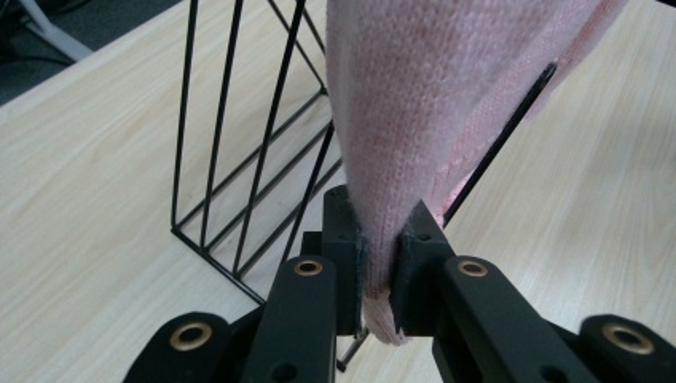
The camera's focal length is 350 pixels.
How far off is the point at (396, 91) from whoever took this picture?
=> 6.4 centimeters
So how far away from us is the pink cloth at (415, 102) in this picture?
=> 6.4 centimeters
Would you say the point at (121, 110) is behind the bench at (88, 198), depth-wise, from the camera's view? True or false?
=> true
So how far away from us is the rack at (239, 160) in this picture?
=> 30.5 centimeters
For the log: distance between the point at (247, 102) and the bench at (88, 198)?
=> 15.9 centimeters
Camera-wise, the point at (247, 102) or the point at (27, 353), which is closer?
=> the point at (27, 353)
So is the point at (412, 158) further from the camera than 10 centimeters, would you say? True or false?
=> false
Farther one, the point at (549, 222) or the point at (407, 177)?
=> the point at (549, 222)
